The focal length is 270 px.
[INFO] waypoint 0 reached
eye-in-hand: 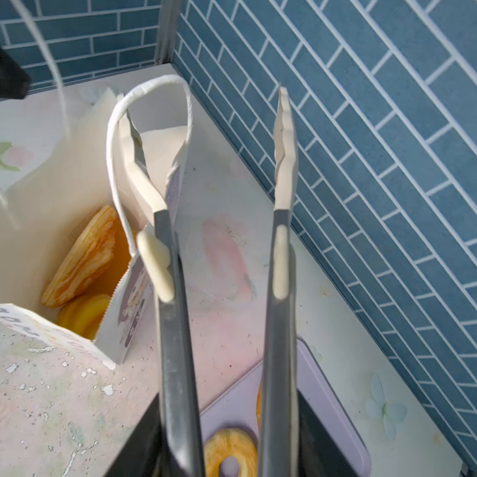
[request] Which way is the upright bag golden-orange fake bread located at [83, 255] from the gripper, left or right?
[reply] left
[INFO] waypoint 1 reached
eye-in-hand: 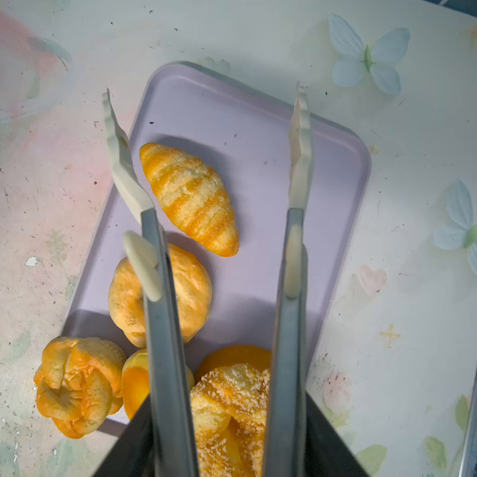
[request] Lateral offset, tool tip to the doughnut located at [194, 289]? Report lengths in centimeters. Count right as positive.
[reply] -2.7
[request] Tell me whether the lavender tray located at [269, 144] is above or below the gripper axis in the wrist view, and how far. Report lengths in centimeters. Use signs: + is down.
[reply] -4.9
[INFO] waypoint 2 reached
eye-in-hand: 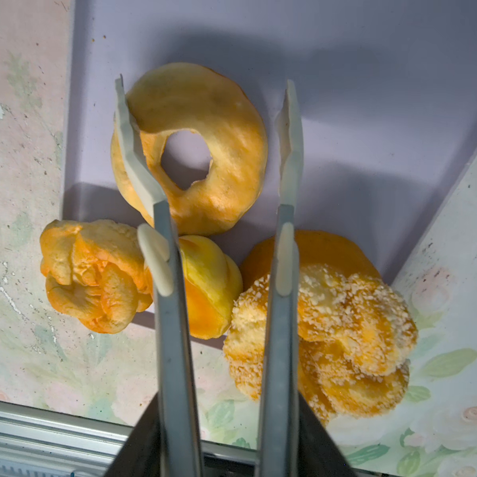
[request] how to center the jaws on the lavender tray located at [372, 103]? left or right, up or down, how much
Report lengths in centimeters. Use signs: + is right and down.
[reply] [10.3, -8.8]
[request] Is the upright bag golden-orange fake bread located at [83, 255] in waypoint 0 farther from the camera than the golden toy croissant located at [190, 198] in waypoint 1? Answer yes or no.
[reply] yes
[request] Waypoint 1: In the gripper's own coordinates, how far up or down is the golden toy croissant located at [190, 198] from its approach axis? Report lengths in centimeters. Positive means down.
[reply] -1.2
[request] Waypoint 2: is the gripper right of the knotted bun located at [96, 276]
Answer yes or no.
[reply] yes
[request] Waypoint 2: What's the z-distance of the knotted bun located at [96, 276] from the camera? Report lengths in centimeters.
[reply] 19.8
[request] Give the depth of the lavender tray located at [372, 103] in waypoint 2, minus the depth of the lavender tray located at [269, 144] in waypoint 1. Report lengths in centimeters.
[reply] -13.5
